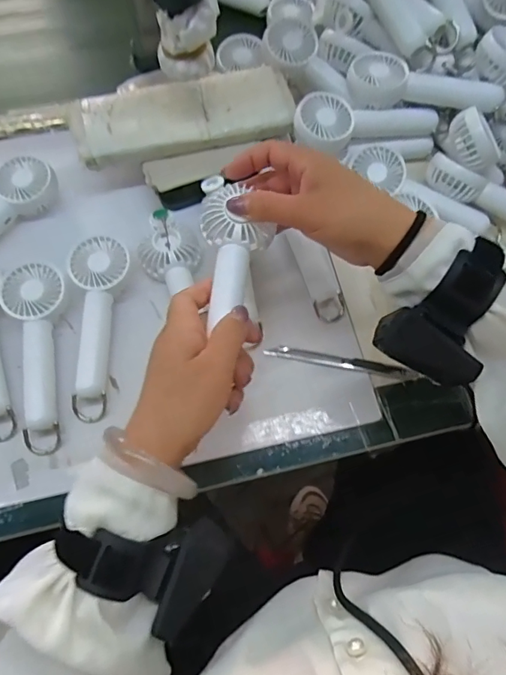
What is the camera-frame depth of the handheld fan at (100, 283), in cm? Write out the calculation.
Opposite edges: (97, 236), (97, 421)
Real size parallel to the image plane ~ 16.5 cm
Size in pixels = 421 - 236 = 185 px
Focal length ~ 470 px
Depth = focal length * real size / size in pixels = 470 * 16.5 / 185 = 41.9 cm
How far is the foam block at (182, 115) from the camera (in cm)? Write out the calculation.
Opposite edges: (74, 137), (293, 96)
Real size parallel to the image plane ~ 22.3 cm
Size in pixels = sqrt((293 - 74)**2 + (137 - 96)**2) = 223 px
Depth = focal length * real size / size in pixels = 470 * 22.3 / 223 = 47.0 cm
